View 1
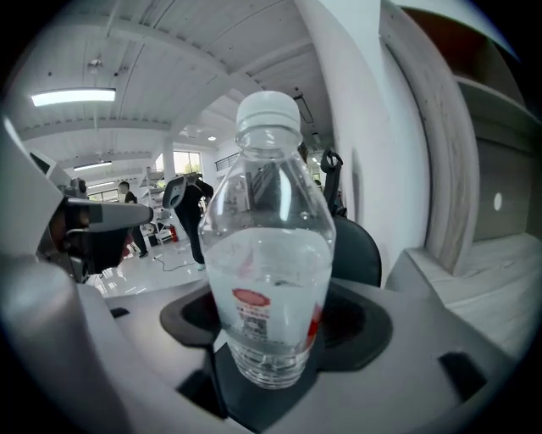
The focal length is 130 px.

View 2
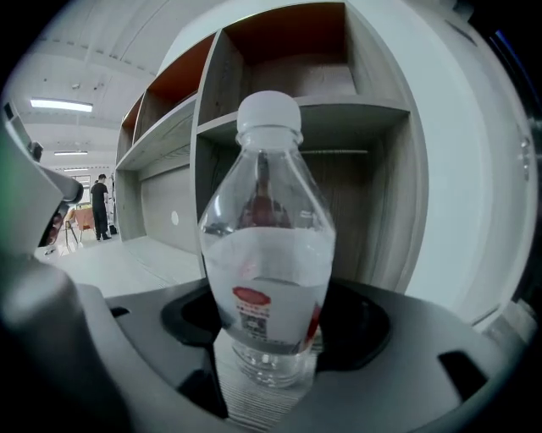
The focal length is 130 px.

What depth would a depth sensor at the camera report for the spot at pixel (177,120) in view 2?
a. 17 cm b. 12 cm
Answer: a.
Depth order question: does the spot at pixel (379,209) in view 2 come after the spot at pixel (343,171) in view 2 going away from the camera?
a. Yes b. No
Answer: b.
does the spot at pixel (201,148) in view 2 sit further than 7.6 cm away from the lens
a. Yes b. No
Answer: a.
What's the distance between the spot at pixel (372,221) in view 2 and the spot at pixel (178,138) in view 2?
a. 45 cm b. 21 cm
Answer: a.
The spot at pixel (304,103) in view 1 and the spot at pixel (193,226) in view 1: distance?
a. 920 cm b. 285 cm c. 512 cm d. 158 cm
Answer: b.
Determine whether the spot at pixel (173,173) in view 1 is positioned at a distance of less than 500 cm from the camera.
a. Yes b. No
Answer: a.
